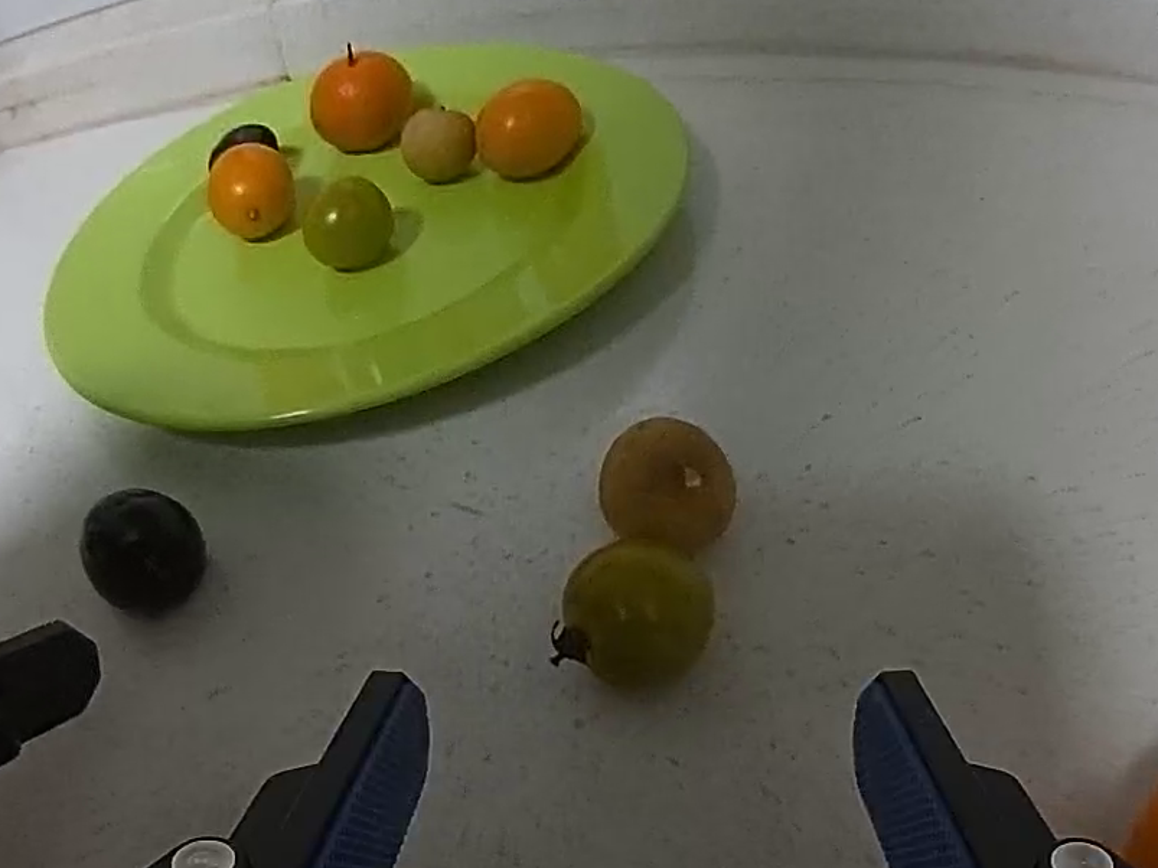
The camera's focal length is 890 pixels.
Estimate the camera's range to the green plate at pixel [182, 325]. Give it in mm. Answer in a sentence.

Along the camera's viewing axis, the green plate at pixel [182, 325] is 248 millimetres out.

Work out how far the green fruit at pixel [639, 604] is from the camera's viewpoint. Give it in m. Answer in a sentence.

In camera coordinates, the green fruit at pixel [639, 604] has a depth of 0.15 metres.

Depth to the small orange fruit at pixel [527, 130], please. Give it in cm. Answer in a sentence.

The camera is separated from the small orange fruit at pixel [527, 130] by 27 centimetres.

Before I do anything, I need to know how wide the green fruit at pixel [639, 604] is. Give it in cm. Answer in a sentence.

Edge to edge, the green fruit at pixel [639, 604] spans 3 centimetres.

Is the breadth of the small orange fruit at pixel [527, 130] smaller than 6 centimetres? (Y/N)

Y

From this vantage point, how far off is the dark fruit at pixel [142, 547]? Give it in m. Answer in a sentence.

The dark fruit at pixel [142, 547] sits 0.17 metres from the camera.

